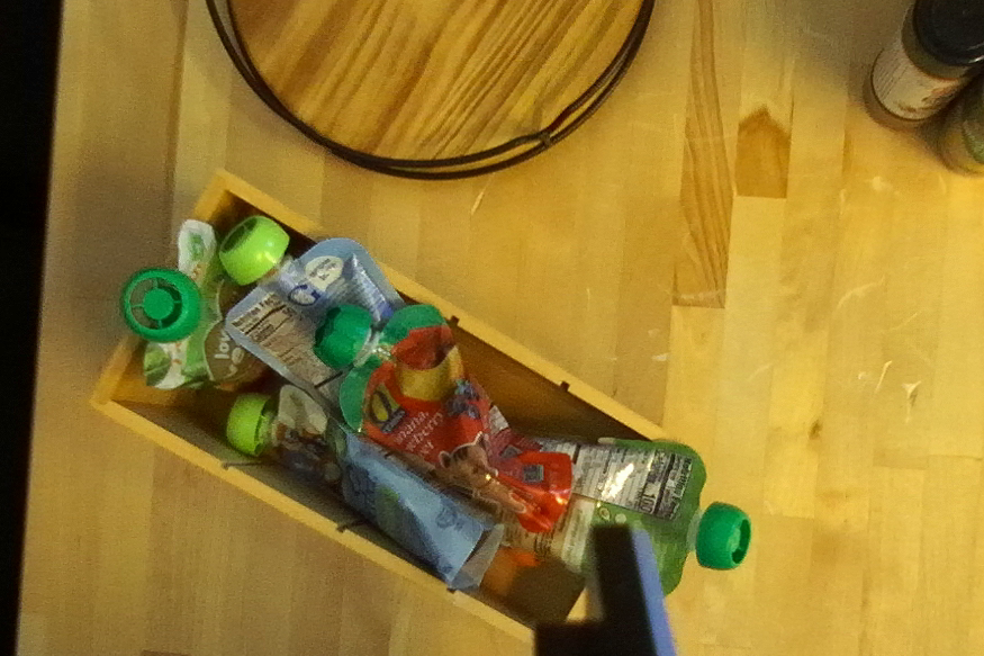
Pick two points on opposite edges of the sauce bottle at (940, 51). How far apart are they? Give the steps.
Actual size ≈ 3.9 cm
Opposite edges: (905, 18), (970, 78)
Size in the image = √((970 − 905)² + (78 − 18)²) = 88 px
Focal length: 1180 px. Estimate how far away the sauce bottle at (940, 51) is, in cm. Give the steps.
Depth = focal length × actual size ÷ size in the image = 1180 × 3.9 ÷ 88 = 52.3 cm
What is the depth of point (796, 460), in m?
0.638
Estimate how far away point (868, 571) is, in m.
0.635
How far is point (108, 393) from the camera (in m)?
0.557
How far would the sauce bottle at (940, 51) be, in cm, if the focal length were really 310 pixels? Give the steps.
Depth = focal length × actual size ÷ size in the image = 310 × 3.9 ÷ 88 = 13.7 cm
